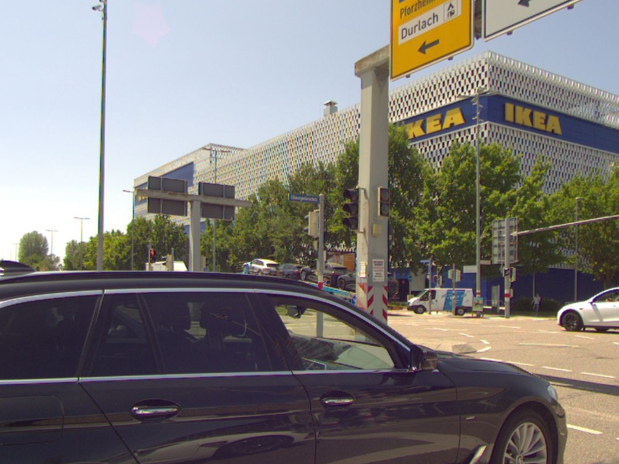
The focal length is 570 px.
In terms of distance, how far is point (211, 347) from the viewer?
144 inches

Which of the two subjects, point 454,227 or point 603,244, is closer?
point 454,227

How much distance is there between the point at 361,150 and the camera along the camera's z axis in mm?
11915

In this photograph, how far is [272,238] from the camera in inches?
2919

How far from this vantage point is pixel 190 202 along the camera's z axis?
2787 centimetres

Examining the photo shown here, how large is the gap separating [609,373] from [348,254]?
5699 mm

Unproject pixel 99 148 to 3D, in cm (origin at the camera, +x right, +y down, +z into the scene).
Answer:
(-858, -331, 2262)

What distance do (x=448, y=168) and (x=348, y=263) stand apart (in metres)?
44.1

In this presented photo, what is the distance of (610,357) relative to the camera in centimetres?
1189

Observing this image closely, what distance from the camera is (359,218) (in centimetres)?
1169

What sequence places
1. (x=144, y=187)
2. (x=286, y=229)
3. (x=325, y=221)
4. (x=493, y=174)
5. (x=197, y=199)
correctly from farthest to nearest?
(x=325, y=221), (x=286, y=229), (x=493, y=174), (x=197, y=199), (x=144, y=187)

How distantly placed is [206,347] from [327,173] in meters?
72.8

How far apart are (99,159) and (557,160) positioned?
7143 cm

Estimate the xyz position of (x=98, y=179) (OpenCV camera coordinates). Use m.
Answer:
(-8.57, -2.07, 22.47)

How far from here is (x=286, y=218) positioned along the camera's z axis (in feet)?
239

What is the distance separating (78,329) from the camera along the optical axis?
2.27 meters

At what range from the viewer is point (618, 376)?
9466 mm

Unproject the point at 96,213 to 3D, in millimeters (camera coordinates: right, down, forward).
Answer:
(-8613, -763, 22322)

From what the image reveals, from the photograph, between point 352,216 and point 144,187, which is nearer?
point 352,216

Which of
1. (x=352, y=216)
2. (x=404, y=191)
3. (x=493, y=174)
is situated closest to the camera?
(x=352, y=216)

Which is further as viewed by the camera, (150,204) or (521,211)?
(521,211)

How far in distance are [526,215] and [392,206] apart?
13.6 m

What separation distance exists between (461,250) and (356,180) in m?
43.8
